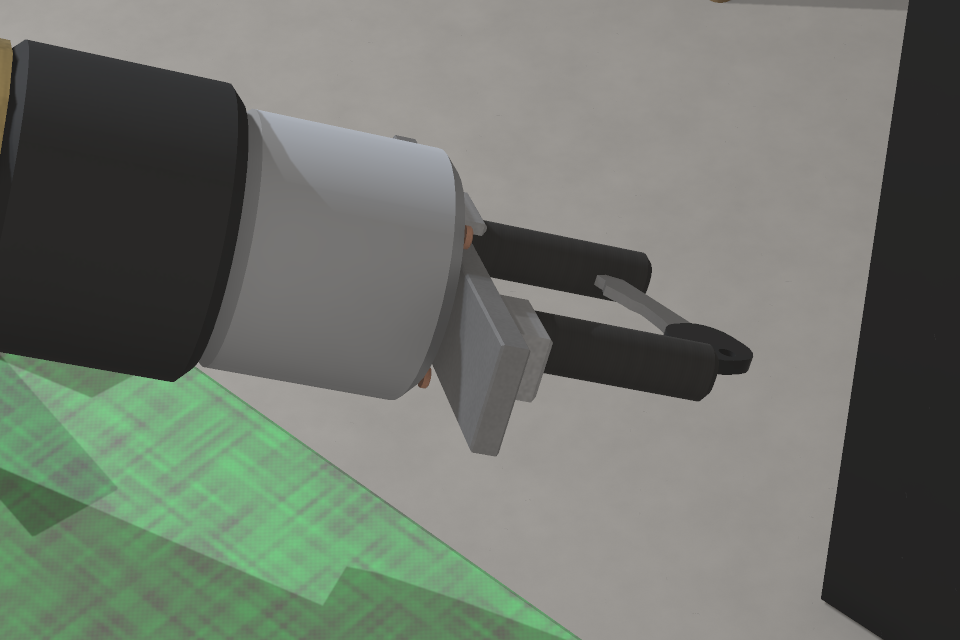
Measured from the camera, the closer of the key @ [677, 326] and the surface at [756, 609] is the key @ [677, 326].
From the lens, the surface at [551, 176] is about 205.7 centimetres away.
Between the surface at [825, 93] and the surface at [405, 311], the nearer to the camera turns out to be the surface at [405, 311].
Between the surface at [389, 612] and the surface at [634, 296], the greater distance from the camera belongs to the surface at [389, 612].
